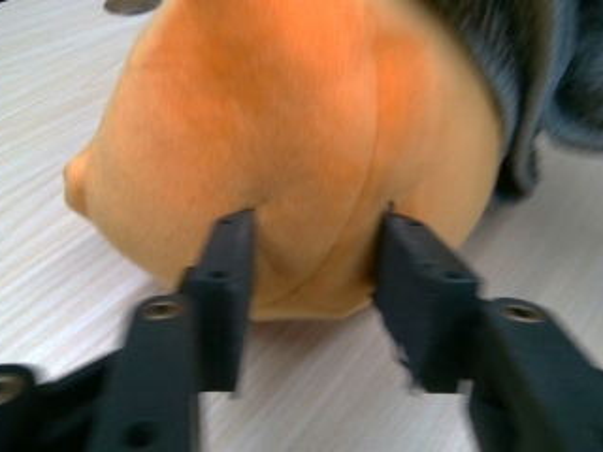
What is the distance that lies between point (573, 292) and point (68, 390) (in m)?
0.19

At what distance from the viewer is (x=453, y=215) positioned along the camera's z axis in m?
0.13

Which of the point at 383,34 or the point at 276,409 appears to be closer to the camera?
the point at 383,34

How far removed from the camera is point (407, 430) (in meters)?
0.14

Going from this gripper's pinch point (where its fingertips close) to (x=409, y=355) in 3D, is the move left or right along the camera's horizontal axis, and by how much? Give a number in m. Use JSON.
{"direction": "right", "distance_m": 0.019}

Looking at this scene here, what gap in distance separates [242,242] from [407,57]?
7.1 cm

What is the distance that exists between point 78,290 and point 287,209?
0.12 metres

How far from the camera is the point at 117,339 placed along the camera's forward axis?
15.4cm

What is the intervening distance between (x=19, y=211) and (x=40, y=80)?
0.12 meters

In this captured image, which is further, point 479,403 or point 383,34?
point 383,34

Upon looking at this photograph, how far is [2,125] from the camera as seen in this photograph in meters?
0.23

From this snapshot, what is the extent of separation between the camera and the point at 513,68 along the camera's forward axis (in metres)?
0.14

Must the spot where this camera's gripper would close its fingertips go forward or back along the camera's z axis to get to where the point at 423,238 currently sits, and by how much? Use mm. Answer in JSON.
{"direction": "back", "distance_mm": 24}

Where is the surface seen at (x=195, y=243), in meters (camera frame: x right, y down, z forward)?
(-0.028, 0.005, 0.107)

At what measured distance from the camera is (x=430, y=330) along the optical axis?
0.08 metres

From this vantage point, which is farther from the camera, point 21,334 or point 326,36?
point 21,334

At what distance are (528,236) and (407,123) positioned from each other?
11.8cm

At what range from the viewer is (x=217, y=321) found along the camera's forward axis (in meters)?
0.07

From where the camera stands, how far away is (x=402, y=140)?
0.373 feet

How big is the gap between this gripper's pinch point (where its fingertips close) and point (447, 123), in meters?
0.06

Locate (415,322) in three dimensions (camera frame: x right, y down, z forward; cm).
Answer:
(2.3, 1.9, 8.3)

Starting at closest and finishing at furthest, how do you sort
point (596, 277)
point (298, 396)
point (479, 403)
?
point (479, 403)
point (298, 396)
point (596, 277)

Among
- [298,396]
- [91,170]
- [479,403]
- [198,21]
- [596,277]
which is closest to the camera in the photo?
[479,403]

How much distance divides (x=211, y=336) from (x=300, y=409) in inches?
3.22

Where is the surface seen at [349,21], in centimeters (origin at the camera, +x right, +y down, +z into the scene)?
(1.3, -5.4, 10.9)

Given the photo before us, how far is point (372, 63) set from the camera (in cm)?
11.1

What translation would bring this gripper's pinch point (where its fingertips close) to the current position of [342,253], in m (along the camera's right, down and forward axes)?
(0.006, -0.001, -0.013)
